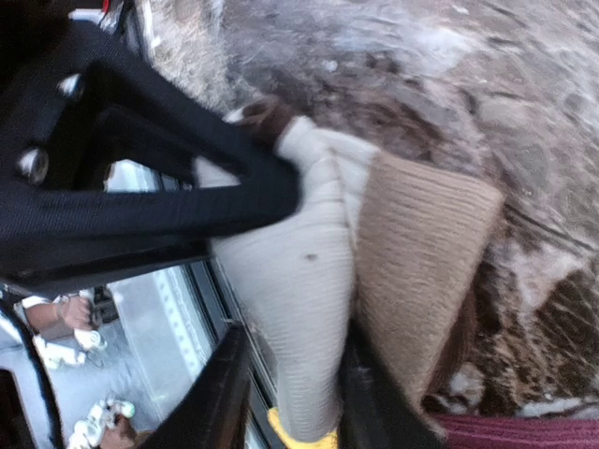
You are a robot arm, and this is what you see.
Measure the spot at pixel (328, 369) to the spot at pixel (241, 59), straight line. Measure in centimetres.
11.1
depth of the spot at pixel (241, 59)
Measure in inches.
4.5
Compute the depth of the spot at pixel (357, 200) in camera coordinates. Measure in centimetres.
7.6
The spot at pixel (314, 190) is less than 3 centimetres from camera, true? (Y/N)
N
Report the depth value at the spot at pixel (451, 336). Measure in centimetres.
6.7
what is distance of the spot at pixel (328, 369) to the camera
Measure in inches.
2.6
